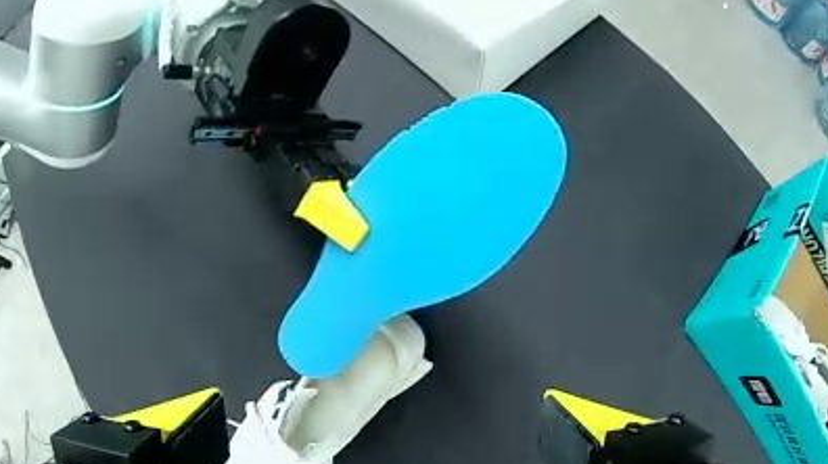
How about the insole at column 452, row 195, does it exceed 0.04 meters across?
[A] No [B] Yes
=> [B]
Of the insole at column 452, row 195 and the shoe at column 300, row 425, which is a longer way from the camera?
[A] the insole [B] the shoe
=> [B]
